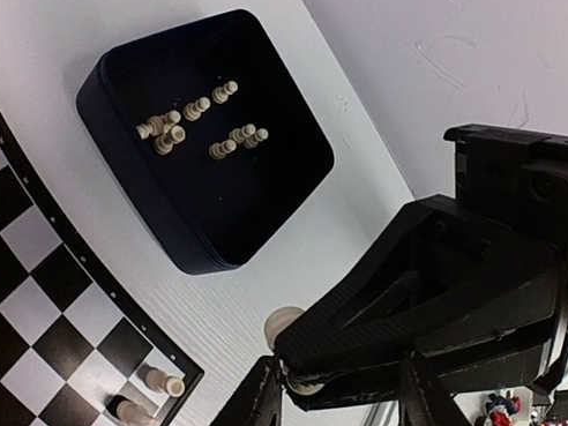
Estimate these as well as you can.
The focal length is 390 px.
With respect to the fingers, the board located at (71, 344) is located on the left.
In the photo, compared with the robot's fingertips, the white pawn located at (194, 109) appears higher.
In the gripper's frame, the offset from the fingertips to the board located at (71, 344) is 17.1 cm to the left, 9.3 cm down and 6.4 cm forward.
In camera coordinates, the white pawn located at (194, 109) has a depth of 32.9 cm.
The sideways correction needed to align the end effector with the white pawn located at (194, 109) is 13.1 cm to the left.
